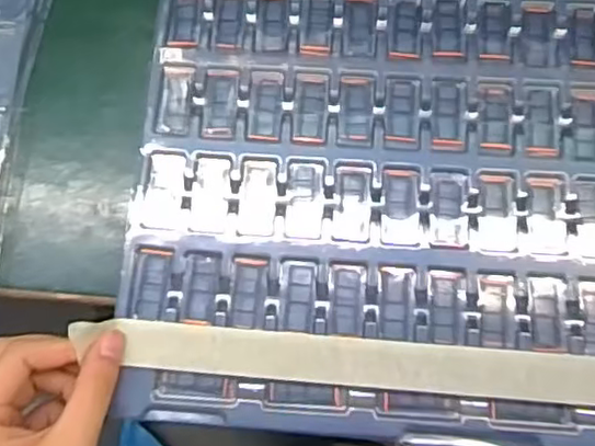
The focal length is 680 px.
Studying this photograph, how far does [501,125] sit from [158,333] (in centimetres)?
23.1

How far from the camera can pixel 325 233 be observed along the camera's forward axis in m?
0.398

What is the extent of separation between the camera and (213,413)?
0.386 m

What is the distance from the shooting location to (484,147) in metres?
0.401

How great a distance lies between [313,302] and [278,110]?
0.116 m

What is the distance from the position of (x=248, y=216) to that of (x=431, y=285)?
11.2cm

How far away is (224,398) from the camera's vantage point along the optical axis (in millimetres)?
390

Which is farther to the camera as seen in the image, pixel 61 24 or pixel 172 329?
pixel 61 24

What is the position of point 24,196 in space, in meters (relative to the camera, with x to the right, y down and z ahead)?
(-0.164, -0.018, 0.413)

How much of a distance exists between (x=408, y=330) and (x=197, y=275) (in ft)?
0.403

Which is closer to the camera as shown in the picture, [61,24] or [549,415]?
[549,415]

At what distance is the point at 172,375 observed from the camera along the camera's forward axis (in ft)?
1.290

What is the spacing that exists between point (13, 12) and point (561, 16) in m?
0.349

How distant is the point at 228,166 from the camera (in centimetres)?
40.3

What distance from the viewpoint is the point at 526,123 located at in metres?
0.403

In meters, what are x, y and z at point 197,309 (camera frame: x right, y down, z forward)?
(-0.056, 0.047, 0.398)

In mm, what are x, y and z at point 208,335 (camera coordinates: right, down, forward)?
(-48, 58, 381)

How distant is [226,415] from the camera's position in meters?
0.385

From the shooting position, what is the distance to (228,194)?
401mm

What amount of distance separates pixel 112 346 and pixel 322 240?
0.418 feet
